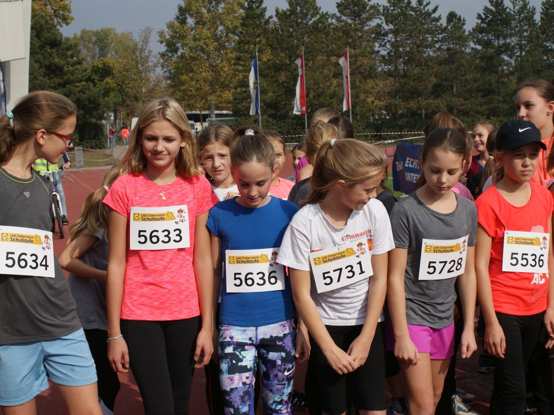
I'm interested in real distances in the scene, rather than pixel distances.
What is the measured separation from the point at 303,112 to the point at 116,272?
25138 mm

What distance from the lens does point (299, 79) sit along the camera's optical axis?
26420 mm

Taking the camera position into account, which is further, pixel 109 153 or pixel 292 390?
pixel 109 153

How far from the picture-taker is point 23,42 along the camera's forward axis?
2150 centimetres

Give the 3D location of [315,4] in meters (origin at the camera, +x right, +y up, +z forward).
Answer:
(3.22, 17.06, 46.59)

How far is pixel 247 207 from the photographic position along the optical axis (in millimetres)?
2850

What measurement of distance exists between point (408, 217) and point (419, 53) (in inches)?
1911

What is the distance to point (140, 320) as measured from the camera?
8.83 ft

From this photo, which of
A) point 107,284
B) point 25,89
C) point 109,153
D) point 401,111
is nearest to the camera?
point 107,284

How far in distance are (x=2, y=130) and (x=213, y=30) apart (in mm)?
47428

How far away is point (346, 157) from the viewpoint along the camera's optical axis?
2.69m

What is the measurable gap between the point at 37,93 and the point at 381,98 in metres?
49.9

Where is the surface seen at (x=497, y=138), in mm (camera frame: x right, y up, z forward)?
(1237, 386, 3110)

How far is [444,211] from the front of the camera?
292cm

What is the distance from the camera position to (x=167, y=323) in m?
2.74

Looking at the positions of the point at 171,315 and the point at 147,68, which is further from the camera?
the point at 147,68

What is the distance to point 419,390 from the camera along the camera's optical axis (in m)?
2.86

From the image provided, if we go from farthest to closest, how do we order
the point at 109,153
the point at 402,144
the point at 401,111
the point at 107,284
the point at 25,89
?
the point at 401,111 → the point at 109,153 → the point at 25,89 → the point at 402,144 → the point at 107,284

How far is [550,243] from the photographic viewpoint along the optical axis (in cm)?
312

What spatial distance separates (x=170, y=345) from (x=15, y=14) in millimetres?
21709

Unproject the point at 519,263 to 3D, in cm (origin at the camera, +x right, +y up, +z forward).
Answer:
(131, -30, 299)

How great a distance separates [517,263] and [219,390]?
1842mm

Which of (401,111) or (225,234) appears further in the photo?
(401,111)
